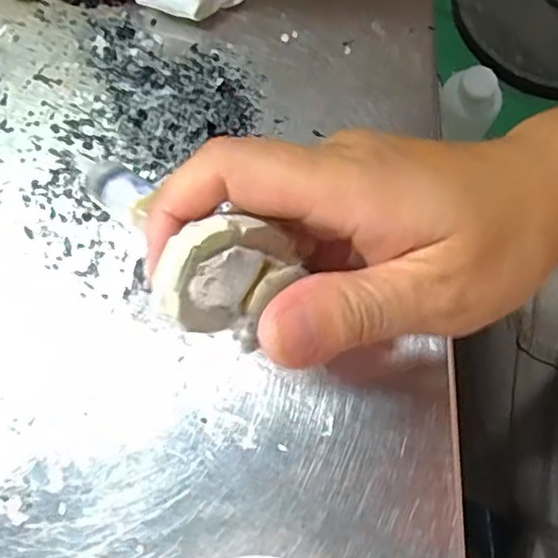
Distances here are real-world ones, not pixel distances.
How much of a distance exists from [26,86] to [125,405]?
14.8 centimetres

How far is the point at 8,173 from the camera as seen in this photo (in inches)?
10.40

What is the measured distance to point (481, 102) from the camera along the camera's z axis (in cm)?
77.9

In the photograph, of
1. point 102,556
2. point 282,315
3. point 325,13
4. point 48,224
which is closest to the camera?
point 282,315

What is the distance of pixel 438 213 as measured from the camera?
0.164m

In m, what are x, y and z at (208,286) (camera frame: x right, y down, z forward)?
(-0.018, 0.002, 0.163)

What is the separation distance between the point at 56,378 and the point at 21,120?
0.114 m

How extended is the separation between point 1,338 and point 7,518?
6.5cm

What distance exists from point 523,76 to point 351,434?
972 millimetres

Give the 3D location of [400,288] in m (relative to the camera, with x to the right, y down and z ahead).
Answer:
(0.034, 0.002, 0.163)

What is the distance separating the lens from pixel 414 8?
0.928ft

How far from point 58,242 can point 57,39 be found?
0.325ft

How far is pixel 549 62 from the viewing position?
98.8 centimetres

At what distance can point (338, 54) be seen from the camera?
276 millimetres

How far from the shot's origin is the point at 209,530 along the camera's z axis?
0.228 meters

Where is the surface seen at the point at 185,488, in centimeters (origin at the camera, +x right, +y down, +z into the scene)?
(-3.3, 7.6, 23.2)

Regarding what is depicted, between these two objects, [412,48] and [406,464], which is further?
[412,48]

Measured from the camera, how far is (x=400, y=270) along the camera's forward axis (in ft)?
0.547

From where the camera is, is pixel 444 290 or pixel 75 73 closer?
pixel 444 290

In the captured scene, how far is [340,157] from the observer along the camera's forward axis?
167 millimetres

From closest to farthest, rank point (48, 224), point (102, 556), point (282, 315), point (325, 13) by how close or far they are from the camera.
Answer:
1. point (282, 315)
2. point (102, 556)
3. point (48, 224)
4. point (325, 13)

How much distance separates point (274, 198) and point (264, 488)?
0.392ft

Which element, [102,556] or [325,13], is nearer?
[102,556]
